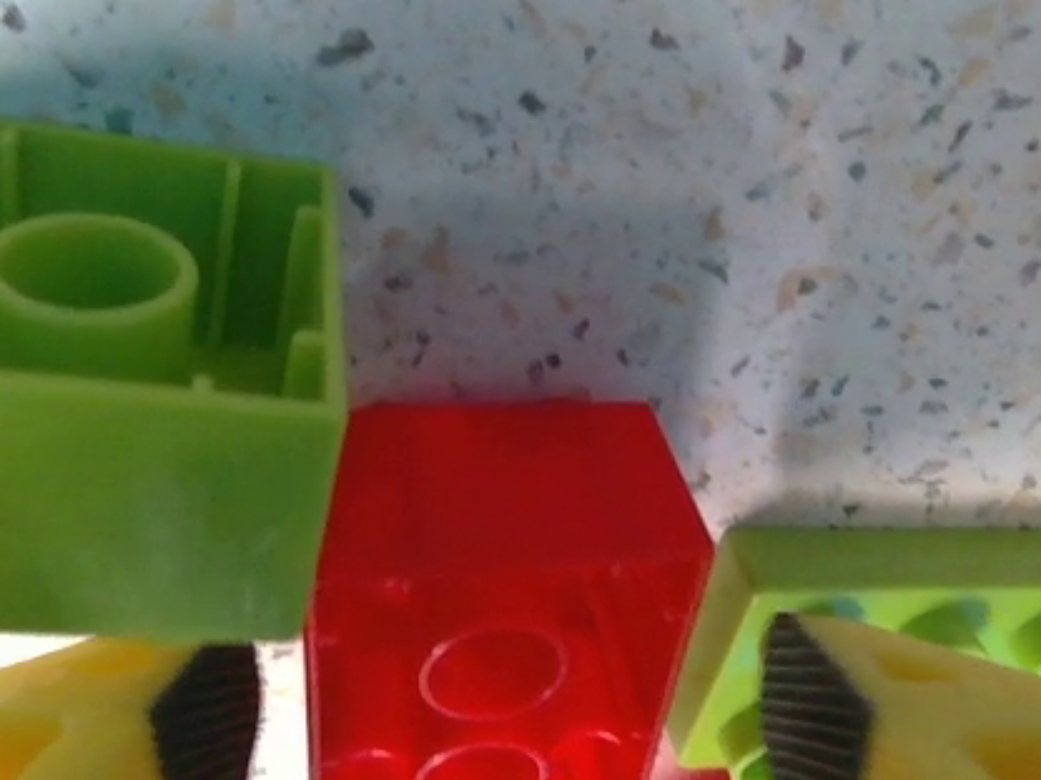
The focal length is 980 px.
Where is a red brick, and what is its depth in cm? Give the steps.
Pixel: (497, 658)
Endpoints: (307, 653), (681, 653)
Apparent size = 681 − 307 = 374 px
Real size ≈ 3.1 cm
Depth = focal length × real size / apparent size = 980 × 3.1 / 374 = 8.1 cm
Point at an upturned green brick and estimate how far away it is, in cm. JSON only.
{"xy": [21, 382], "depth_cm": 4.9}
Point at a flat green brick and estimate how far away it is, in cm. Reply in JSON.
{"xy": [972, 620], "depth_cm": 10.9}
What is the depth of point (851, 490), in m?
0.108
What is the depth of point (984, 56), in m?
0.081
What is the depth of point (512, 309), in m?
0.088
